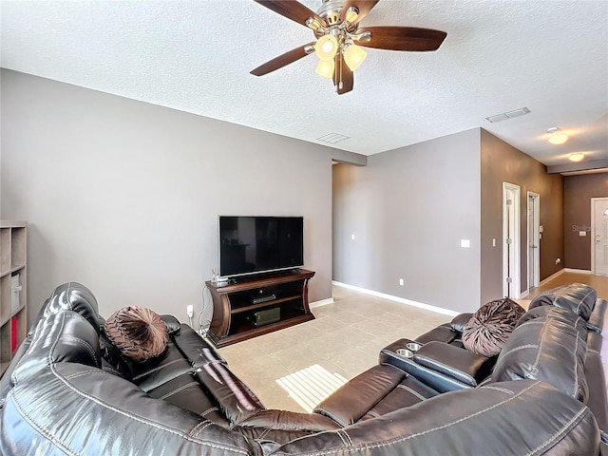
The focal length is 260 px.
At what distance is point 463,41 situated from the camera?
1.92 meters

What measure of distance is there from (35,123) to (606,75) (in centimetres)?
517

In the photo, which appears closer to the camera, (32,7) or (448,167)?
(32,7)

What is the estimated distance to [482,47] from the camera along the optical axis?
198 cm

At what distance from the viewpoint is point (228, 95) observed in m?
2.73

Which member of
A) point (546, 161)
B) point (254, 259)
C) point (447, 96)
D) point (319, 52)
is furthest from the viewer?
point (546, 161)

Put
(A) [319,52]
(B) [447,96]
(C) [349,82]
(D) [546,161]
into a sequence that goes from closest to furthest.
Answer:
1. (A) [319,52]
2. (C) [349,82]
3. (B) [447,96]
4. (D) [546,161]

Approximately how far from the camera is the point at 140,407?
53 centimetres

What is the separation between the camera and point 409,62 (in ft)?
7.13

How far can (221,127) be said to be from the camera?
340 centimetres

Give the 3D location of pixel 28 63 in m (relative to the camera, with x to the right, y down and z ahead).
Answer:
(-2.29, -1.37, 2.17)

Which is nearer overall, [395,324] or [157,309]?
[157,309]

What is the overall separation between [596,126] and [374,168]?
3053 mm

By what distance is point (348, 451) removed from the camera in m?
0.43

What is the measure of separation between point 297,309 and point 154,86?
3238mm

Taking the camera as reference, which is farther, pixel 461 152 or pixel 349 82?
pixel 461 152

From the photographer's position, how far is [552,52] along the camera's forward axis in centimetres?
203

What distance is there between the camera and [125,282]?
2.78m

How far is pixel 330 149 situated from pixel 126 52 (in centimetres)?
314

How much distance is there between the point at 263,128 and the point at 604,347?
12.2ft

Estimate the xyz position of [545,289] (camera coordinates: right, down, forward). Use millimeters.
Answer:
(5094, 1291, 5484)

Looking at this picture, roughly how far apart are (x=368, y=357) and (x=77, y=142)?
3.61 m

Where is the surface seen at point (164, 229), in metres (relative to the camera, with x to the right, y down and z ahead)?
(-1.61, 0.02, 3.02)
